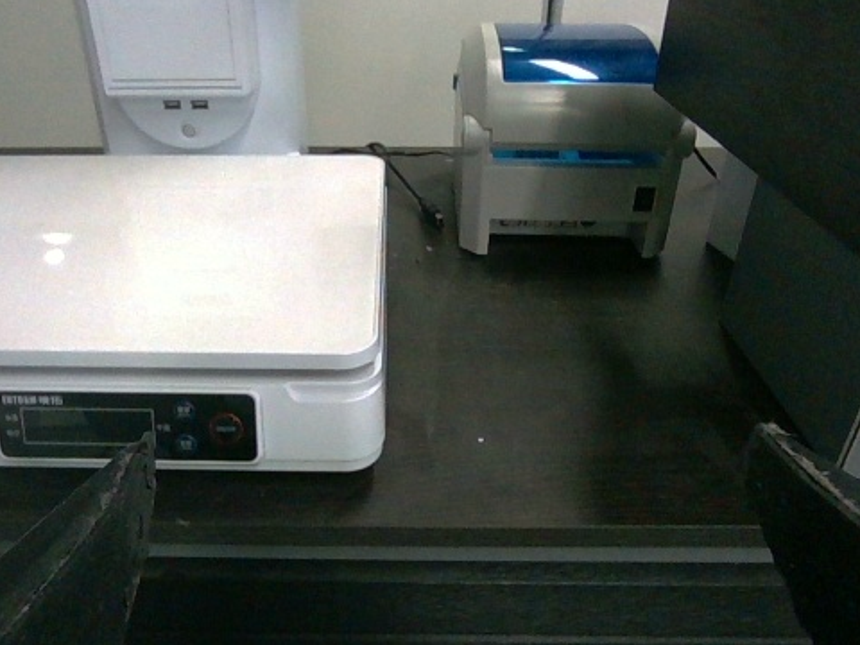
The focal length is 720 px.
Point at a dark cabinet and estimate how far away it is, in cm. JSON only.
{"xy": [810, 34], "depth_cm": 30.2}
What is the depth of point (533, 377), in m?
0.472
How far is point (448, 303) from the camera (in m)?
0.555
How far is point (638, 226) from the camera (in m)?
0.607
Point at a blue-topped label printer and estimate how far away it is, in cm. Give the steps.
Position in the image: (570, 129)
Opposite edges: (458, 138), (694, 143)
Size in the image = √((694 − 458)² + (143 − 138)²) = 236 px
True size ≈ 18.5 cm
Distance from the camera = focal length × true size / size in the image = 720 × 18.5 / 236 = 56.4 cm
